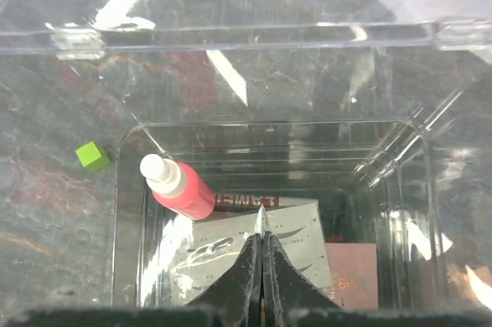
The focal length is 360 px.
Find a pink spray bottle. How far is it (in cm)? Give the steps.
Location: (183, 194)
Opposite edges: (167, 206), (186, 165)
Size in pixels = sqrt((186 - 167)^2 + (206 - 165)^2) = 45 px
True size ≈ 3.1 cm
Distance = focal length * true size / size in pixels = 360 * 3.1 / 45 = 24.8 cm
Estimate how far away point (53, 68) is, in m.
0.47
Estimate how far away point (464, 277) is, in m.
0.41
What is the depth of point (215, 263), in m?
0.35
